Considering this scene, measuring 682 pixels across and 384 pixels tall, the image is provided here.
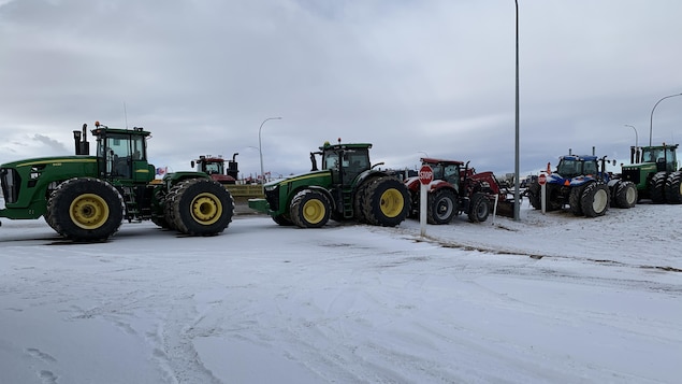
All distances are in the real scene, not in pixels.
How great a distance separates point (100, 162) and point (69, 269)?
570cm

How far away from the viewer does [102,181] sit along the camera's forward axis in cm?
1036

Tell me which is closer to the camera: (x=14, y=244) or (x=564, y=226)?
(x=14, y=244)

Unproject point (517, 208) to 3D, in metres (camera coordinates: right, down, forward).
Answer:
(6.62, 0.61, 18.16)

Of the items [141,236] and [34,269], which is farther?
[141,236]

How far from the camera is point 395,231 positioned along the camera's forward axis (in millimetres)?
11859

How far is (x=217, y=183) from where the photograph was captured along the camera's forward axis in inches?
463

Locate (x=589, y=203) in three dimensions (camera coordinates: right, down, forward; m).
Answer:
(9.40, 0.45, 18.31)

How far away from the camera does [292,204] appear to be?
13125 millimetres

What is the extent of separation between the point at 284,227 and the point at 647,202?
19009 mm

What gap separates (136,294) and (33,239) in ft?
25.3

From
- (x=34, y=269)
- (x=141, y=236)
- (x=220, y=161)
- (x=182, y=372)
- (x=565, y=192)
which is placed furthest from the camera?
(x=220, y=161)

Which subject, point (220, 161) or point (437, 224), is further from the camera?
point (220, 161)

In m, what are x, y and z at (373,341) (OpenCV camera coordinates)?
(0.23, 1.04, 3.38)

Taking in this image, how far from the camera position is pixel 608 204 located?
19.0m

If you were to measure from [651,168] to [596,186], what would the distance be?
646cm

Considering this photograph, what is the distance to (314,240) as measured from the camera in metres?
10.2

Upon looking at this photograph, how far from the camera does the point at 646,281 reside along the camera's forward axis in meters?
4.90

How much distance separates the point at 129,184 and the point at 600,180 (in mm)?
17901

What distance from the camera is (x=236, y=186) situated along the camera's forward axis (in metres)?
24.8

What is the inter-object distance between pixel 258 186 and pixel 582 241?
1729cm

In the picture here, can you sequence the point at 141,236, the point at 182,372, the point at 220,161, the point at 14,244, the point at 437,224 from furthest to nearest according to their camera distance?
the point at 220,161
the point at 437,224
the point at 141,236
the point at 14,244
the point at 182,372

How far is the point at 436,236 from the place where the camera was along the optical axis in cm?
1277
